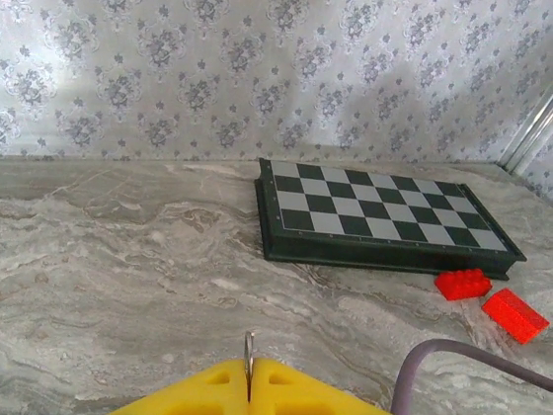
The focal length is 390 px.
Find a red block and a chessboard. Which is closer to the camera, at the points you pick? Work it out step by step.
Red block: pixel (506, 308), depth ≈ 46.6 cm
Chessboard: pixel (326, 216), depth ≈ 51.5 cm
Comparison: 46.6 < 51.5
Answer: red block
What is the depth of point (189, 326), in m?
0.402
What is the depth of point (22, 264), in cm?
42.4
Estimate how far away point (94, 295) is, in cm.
41.0
